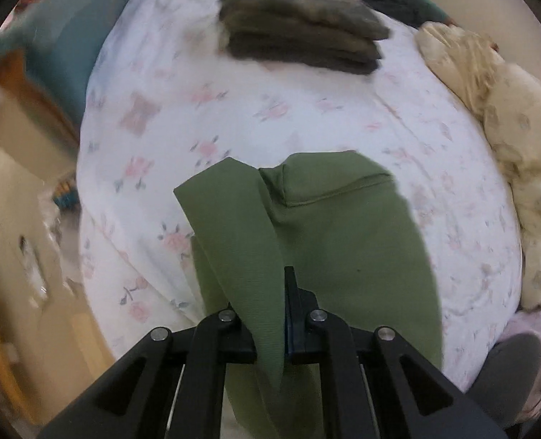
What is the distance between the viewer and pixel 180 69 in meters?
0.250

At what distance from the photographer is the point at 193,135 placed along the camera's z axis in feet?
0.786

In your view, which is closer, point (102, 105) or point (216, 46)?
point (102, 105)

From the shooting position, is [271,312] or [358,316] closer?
[271,312]

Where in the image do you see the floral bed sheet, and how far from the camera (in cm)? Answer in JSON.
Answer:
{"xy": [270, 122], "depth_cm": 26.7}

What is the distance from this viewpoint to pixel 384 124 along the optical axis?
0.313 m

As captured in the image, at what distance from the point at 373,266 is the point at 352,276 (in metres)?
0.022

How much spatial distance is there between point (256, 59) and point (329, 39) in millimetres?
122

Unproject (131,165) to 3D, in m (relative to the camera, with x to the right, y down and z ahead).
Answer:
(-0.158, -0.061, 0.212)

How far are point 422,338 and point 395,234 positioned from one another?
0.123 metres

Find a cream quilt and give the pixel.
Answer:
(503, 147)

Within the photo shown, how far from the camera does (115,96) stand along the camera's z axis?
0.676ft

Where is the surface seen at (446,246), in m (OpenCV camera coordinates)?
(0.289, 0.045, 0.276)

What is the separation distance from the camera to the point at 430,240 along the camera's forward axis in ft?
0.892

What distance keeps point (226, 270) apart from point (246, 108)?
0.241 meters

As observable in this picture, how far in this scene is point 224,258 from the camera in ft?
0.315

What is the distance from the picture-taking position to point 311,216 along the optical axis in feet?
0.552

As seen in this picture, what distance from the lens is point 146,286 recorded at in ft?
0.597

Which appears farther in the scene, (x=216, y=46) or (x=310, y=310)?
(x=216, y=46)

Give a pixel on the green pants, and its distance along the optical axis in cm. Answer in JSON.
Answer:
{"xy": [345, 237], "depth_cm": 17.0}
